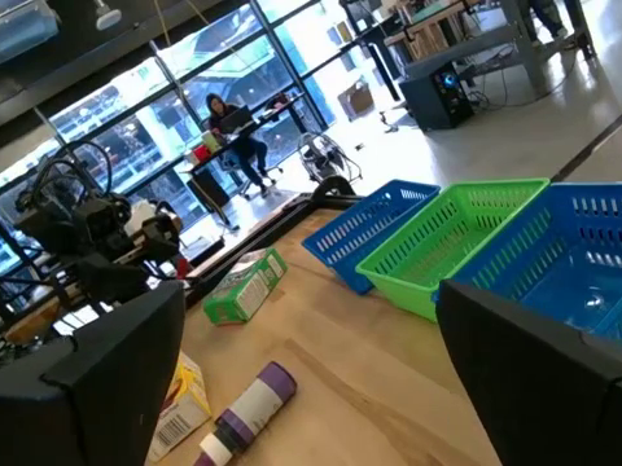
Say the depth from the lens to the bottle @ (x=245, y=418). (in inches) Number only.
14.1
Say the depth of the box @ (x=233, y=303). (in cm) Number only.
56.1
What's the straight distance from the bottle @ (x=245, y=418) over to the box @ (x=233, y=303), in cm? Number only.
21.6
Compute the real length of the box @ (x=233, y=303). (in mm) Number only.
137
